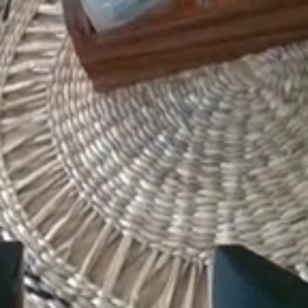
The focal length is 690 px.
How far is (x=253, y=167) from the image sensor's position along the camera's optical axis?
40.5cm

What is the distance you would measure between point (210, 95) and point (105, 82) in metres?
0.065

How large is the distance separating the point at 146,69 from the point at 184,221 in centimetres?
9.8

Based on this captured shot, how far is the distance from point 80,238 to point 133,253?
0.035 metres

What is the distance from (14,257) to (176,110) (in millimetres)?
343

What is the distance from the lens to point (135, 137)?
43.1 centimetres

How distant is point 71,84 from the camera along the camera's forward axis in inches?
18.21

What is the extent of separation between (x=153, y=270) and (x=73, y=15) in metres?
0.152

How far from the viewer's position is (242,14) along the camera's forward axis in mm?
403

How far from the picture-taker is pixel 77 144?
0.438m

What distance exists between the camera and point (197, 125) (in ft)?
1.398

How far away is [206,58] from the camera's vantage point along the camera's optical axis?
434 mm

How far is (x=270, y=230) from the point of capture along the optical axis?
1.265 ft

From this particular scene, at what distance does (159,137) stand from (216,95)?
1.74 inches

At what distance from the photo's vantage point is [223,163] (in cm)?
41.1

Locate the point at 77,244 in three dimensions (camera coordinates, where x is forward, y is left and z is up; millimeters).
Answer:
(408, 46, -54)

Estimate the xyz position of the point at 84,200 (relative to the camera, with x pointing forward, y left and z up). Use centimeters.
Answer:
(41.9, 4.3, -2.8)

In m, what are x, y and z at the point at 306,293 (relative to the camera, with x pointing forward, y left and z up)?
(0.090, -0.019, -0.018)
